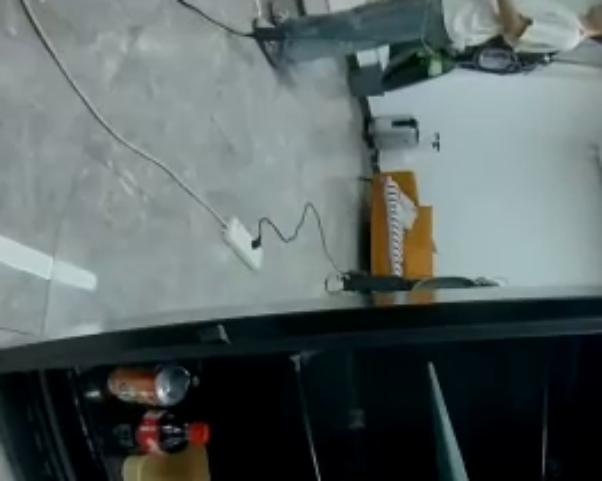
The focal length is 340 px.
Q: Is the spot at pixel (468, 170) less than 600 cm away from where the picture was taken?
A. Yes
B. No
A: A
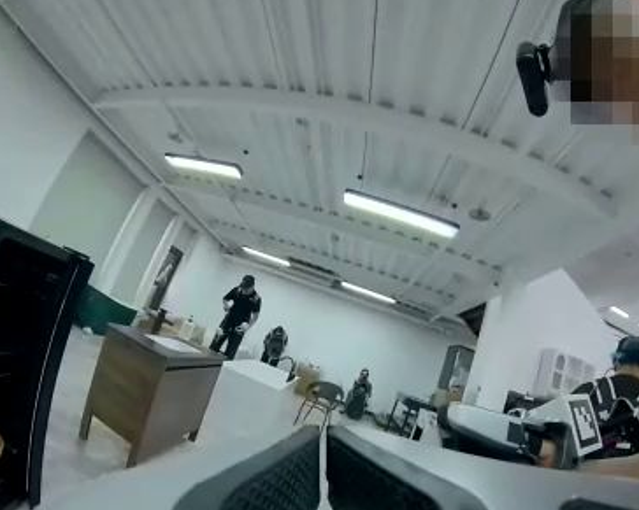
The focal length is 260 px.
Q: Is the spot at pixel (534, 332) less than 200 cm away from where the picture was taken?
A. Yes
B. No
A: B
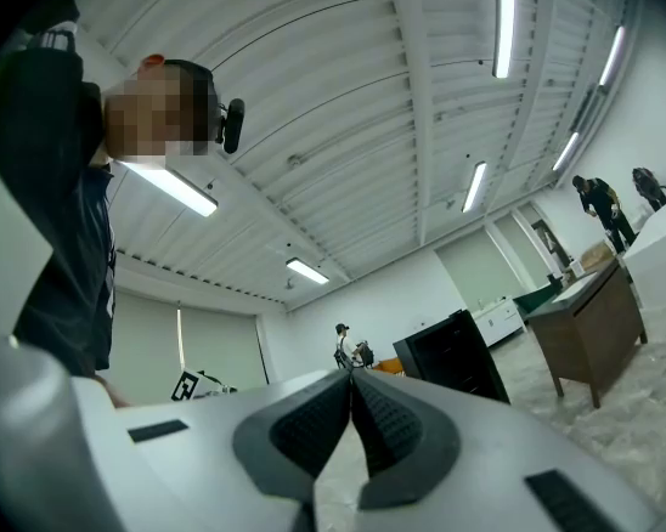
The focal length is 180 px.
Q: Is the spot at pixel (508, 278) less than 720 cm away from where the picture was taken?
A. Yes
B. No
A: A
